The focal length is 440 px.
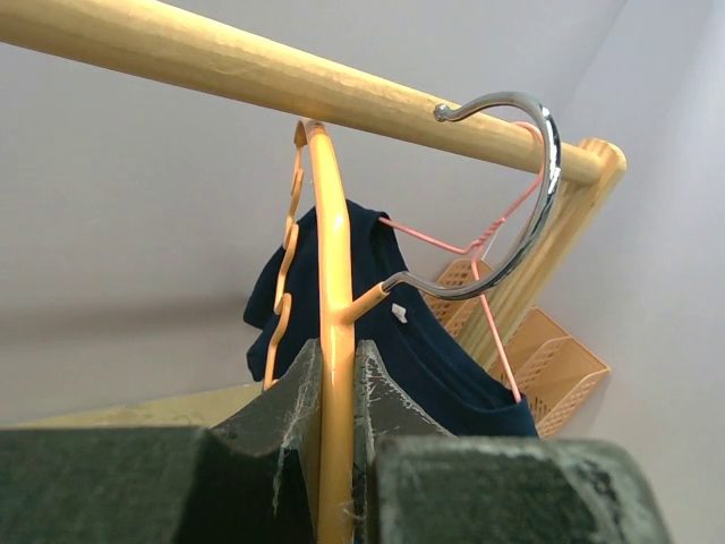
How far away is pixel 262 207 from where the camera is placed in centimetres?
60.0

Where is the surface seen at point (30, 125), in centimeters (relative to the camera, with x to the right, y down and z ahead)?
(-32.4, -14.4, 41.7)

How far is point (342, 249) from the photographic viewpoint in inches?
5.81

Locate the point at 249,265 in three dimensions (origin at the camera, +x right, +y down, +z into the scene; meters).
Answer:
(-0.173, -0.015, 0.643)

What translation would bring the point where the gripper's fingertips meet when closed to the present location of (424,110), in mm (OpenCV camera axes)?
(39, -115, 91)

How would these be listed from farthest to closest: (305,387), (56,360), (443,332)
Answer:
1. (56,360)
2. (443,332)
3. (305,387)

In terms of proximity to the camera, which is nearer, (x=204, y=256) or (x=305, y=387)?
(x=305, y=387)

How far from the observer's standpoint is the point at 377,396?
0.311ft

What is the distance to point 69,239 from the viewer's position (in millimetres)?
492

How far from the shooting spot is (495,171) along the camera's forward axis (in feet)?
2.672

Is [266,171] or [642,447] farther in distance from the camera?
[642,447]

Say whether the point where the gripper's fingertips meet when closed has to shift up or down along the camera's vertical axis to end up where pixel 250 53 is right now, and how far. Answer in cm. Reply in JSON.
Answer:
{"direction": "up", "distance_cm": 11.6}

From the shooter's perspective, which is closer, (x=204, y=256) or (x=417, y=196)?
(x=204, y=256)

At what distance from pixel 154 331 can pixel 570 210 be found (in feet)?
1.810

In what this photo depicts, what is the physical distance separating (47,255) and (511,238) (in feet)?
2.501

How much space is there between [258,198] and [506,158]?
0.379 metres

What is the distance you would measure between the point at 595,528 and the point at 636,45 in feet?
2.866

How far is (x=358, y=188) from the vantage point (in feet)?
2.190

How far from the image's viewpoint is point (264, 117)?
1.740 ft

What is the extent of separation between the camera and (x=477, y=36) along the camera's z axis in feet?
2.018

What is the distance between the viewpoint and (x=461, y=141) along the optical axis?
0.266 metres

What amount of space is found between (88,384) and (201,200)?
0.312 m

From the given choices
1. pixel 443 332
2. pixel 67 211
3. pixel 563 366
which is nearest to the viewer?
pixel 443 332

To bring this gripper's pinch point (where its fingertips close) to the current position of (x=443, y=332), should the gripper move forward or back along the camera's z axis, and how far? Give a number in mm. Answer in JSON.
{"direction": "forward", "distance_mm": 237}

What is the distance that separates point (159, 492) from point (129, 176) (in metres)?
0.539

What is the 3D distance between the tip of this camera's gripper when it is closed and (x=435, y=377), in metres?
0.239

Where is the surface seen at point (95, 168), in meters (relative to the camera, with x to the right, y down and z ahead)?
(-0.291, -0.115, 0.466)
